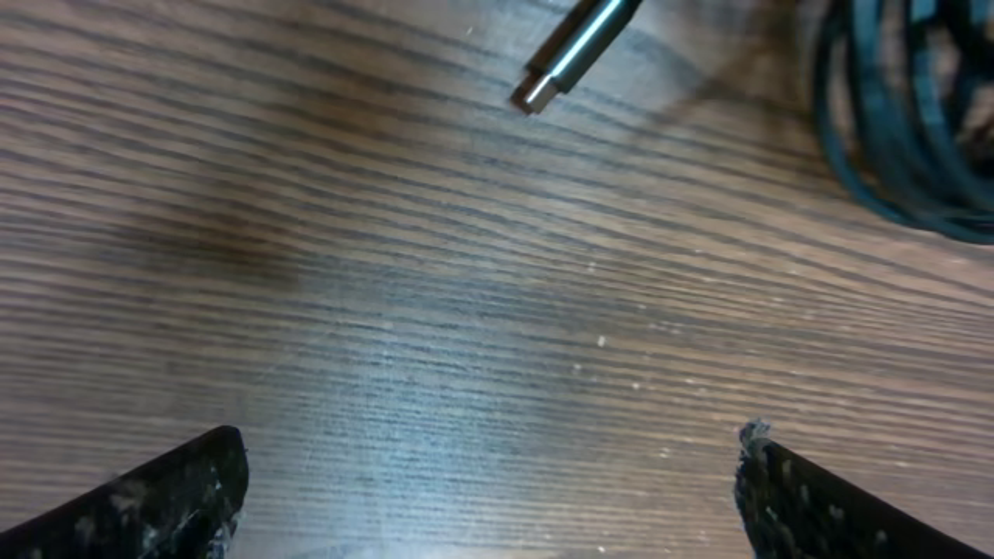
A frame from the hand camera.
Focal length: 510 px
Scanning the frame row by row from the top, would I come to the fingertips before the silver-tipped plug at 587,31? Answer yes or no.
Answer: No.
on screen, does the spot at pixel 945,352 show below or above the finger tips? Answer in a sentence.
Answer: In the photo, the spot at pixel 945,352 is above the finger tips.
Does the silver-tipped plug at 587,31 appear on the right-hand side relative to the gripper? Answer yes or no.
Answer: yes
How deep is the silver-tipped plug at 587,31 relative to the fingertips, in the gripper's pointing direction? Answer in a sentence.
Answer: The along-axis distance from the fingertips to the silver-tipped plug at 587,31 works out to 49 millimeters.
